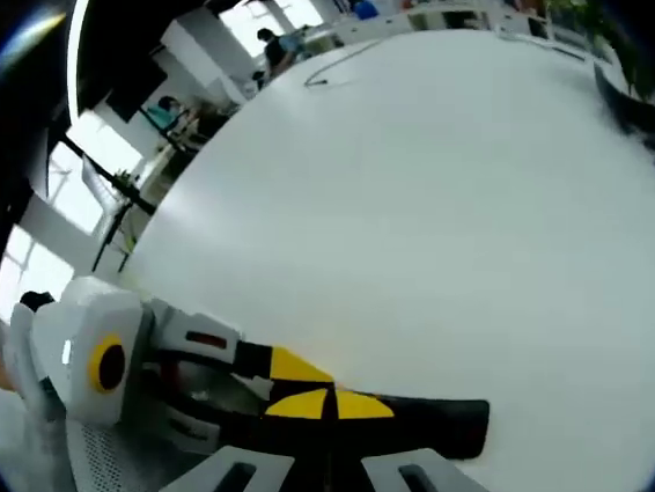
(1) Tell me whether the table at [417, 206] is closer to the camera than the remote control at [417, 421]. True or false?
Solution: False.
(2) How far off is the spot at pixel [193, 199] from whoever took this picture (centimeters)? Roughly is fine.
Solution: The depth is 49 cm.
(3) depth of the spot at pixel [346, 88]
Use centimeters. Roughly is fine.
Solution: It's 45 cm away.
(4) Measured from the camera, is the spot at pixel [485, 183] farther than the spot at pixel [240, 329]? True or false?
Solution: False.
